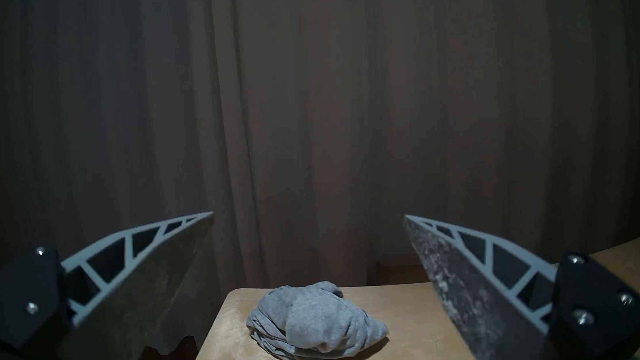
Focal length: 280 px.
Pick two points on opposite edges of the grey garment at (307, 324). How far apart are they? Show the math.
True size ≈ 12.2 cm
Edge pixels: (268, 293), (349, 356)
Apparent size = √((349 - 268)² + (356 - 293)²) = 103 px
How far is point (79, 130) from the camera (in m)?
0.994
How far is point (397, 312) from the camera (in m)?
0.375
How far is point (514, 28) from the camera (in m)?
0.818
